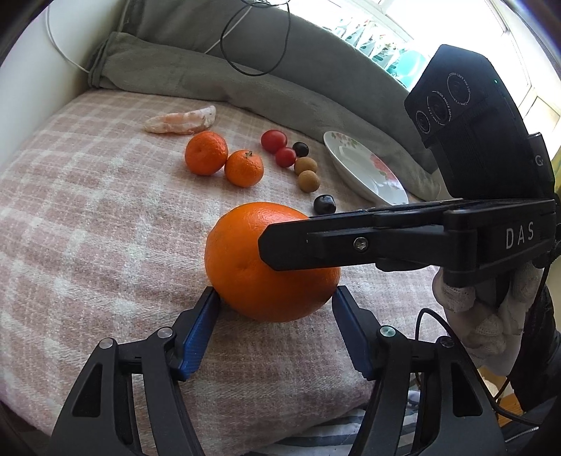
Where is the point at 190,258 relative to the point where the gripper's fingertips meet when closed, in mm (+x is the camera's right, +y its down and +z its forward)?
(-58, -17, 10)

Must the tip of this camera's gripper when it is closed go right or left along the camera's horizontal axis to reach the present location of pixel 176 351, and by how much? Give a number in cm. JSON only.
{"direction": "left", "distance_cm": 3.7}

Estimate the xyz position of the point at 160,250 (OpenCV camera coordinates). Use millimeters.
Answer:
(-79, 12, 133)

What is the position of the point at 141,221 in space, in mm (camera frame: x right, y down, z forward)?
(-99, -8, 137)

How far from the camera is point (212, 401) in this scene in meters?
0.089

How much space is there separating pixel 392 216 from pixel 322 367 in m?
0.118

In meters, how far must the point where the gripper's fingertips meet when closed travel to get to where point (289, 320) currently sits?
0.026

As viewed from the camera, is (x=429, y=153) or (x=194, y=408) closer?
(x=194, y=408)

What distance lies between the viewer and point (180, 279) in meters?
0.128

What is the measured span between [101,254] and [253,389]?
0.129 metres

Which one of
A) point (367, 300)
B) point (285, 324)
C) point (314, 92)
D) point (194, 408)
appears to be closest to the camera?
point (194, 408)

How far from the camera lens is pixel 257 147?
0.266 metres

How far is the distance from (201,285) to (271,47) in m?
0.376

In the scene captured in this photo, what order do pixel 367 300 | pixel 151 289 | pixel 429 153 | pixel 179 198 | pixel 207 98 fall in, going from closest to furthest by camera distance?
pixel 151 289 → pixel 179 198 → pixel 367 300 → pixel 207 98 → pixel 429 153

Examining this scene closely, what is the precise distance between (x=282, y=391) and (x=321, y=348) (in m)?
0.044

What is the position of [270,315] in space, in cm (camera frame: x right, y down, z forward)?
(-0.3, 4.2, 10.4)

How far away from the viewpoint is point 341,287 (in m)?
0.111

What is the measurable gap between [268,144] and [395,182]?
25.7cm

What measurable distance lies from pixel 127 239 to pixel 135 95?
0.861ft

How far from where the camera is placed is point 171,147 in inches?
7.74

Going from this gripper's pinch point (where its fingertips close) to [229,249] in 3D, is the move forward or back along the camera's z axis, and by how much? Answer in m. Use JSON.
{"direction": "back", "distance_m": 0.032}

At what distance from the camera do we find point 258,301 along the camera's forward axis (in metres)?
0.099

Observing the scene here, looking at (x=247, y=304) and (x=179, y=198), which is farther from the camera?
(x=179, y=198)

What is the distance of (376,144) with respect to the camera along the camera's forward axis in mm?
397

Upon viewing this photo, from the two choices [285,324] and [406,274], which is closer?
[285,324]

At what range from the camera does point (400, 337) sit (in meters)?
0.067

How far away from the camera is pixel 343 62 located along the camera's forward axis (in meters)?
0.290
